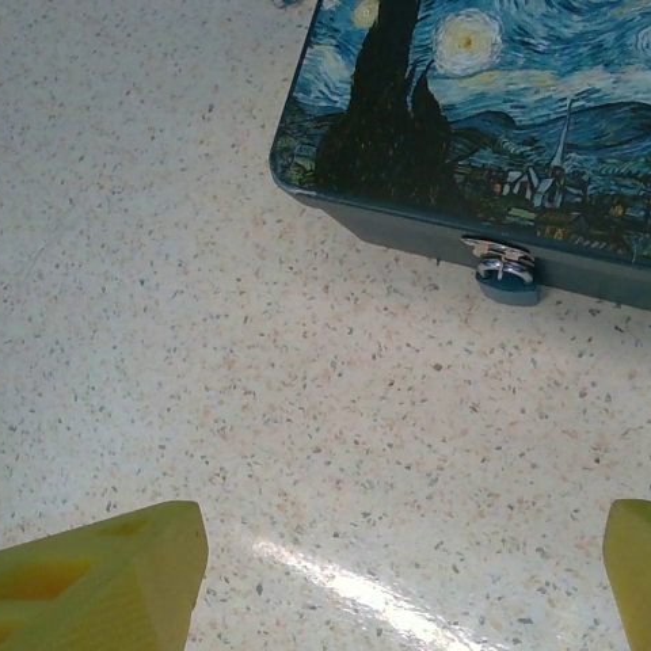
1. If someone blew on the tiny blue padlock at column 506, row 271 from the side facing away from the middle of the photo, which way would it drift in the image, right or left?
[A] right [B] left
[B] left
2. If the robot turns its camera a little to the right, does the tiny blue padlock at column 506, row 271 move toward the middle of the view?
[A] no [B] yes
[B] yes
